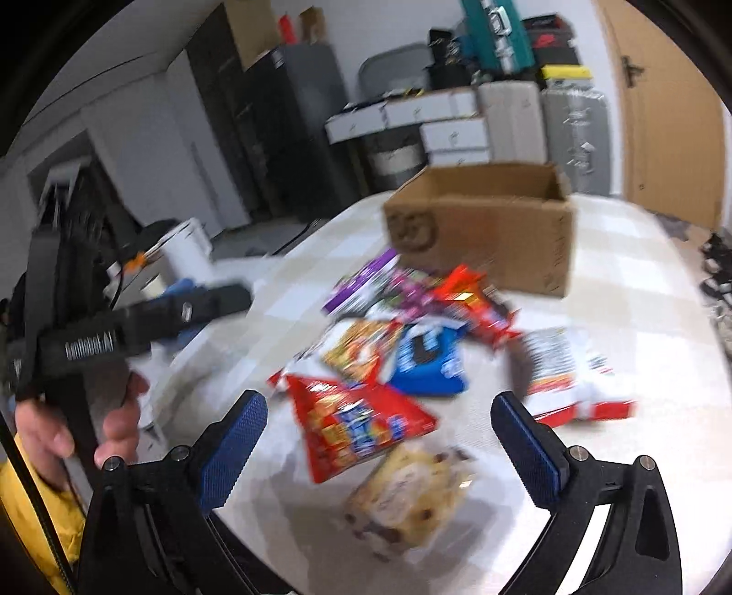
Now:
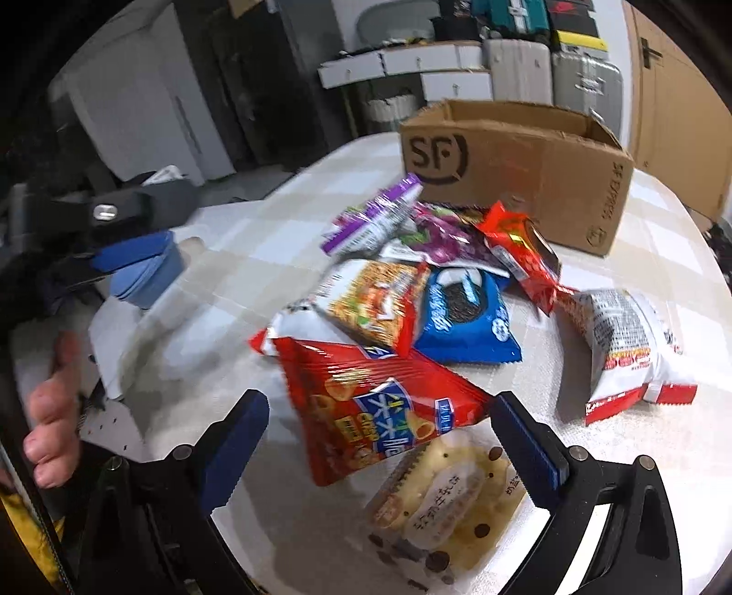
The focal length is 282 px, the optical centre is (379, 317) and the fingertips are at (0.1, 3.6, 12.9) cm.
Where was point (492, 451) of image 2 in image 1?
[439, 455]
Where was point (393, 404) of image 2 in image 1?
[361, 418]
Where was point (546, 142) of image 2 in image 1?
[498, 209]
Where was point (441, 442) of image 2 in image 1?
[401, 449]
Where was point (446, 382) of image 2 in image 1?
[401, 404]
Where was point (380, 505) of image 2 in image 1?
[355, 493]
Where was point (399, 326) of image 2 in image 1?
[370, 366]
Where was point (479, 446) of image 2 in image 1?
[429, 451]
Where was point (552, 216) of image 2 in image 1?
[511, 269]
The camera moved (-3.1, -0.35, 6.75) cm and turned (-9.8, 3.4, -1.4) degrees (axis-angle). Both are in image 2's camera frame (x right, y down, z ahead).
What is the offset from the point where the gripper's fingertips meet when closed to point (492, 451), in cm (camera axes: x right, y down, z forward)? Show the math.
Match in image 1: (439, 455)
Lens distortion: too large to triangulate
Estimated depth ≈ 12.7 cm
Right of the camera ≈ 5.9 cm
Down from the camera ≈ 7.0 cm
Offset = (right, down, depth) - fingertips = (5.9, 7.0, 12.7) - (0.1, 3.6, 12.9) = (5.8, 3.4, -0.2) cm
Between the fingers? no
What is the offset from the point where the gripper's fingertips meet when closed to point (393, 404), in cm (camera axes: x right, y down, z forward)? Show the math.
Match in image 1: (361, 418)
Lens distortion: small
With the camera's turn undone = (361, 418) rotated by (9.8, -3.4, 1.4) degrees = (343, 366)
Disparity in x = 343 - 393 = -50 px
Pixels from centre = 343 - 379 = -36 px
Depth = (focal length × move right - pixels from centre × move ahead) / disparity = (282 × (-3.1) - (-36) × 6.75) / (-50) = (-874.2 - (-243)) / (-50) = -631.2 / (-50) = 12.6 cm
Right of the camera = (x - centre x) × depth / focal length = (393 - 379) × 12.6 / 282 = 0.6 cm
Down from the camera = (y - centre y) × depth / focal length = (404 - 317) × 12.6 / 282 = 3.9 cm
Offset = (right, down, depth) - fingertips = (0.6, 3.9, 12.6) - (0.1, 3.6, 12.9) = (0.5, 0.3, -0.3) cm
Between the fingers? yes
